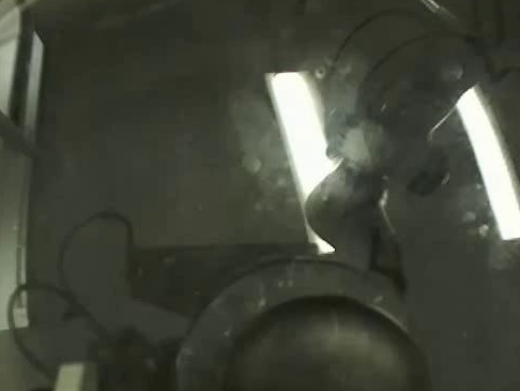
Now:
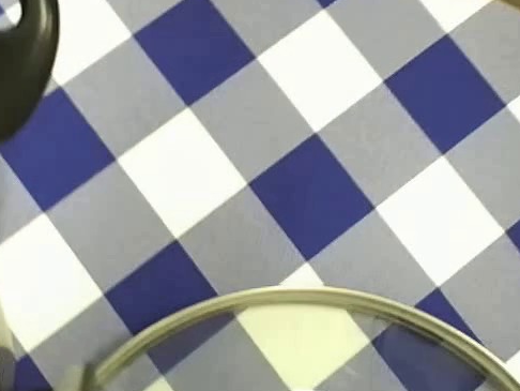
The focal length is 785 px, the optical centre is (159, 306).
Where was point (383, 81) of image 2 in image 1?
out of view
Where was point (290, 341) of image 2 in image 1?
out of view
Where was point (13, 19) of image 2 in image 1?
out of view
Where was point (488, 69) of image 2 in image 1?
out of view
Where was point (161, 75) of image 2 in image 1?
out of view
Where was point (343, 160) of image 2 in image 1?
out of view
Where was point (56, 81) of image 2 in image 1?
out of view
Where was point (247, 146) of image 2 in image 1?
out of view
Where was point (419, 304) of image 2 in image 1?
out of view
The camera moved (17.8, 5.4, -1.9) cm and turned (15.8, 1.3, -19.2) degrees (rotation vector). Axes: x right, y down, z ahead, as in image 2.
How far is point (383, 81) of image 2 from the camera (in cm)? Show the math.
Same point in image 1: out of view, so can't triangulate
Estimated depth ≈ 36.3 cm
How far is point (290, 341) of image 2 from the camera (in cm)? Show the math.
Same point in image 1: out of view, so can't triangulate
Estimated depth ≈ 34.0 cm
